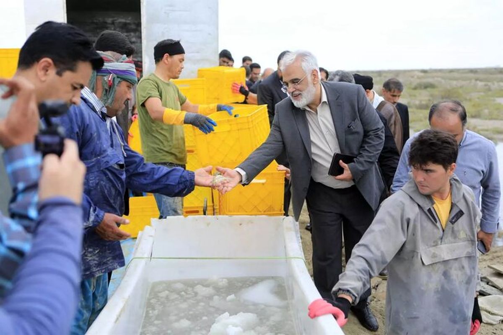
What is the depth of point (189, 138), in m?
4.77
